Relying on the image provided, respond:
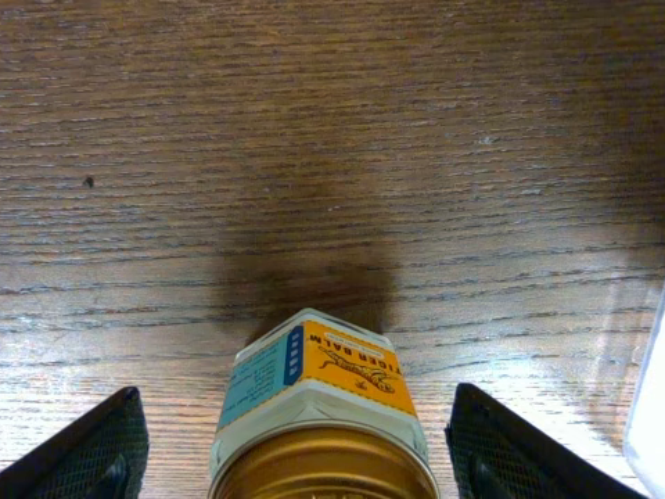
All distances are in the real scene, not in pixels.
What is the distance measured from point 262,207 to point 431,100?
43 mm

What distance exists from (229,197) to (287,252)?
0.061 ft

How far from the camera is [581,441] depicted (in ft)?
0.417

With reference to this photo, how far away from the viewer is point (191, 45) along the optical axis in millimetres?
90

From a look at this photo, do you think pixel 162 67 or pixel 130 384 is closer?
pixel 162 67

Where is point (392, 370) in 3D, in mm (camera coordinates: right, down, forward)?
(12, 26, 96)

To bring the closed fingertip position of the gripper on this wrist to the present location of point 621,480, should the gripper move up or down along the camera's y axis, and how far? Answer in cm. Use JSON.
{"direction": "down", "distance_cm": 3.2}

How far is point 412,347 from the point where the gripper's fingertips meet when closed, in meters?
0.035

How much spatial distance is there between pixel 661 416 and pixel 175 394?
13.0 centimetres

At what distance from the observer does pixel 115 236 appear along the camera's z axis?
10.2cm

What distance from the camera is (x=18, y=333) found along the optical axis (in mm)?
109

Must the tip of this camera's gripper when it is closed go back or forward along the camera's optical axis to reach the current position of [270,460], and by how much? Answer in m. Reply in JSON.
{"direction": "back", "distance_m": 0.027}

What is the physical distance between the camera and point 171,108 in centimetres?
9.4

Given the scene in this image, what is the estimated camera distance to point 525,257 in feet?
0.357

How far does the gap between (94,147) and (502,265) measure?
0.097 m

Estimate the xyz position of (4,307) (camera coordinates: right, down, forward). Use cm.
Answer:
(-8.2, 1.4, 10.7)

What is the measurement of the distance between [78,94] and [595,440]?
156 millimetres

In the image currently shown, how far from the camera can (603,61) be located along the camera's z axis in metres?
0.096

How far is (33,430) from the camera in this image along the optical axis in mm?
119

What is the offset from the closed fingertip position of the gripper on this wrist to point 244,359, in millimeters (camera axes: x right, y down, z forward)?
(-13, -8, 9)

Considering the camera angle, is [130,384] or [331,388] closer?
[331,388]

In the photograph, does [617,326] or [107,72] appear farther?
[617,326]

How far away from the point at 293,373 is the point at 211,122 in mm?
55

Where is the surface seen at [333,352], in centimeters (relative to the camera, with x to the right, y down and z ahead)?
(0.0, 2.1, 9.1)

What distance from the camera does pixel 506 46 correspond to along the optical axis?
0.308ft
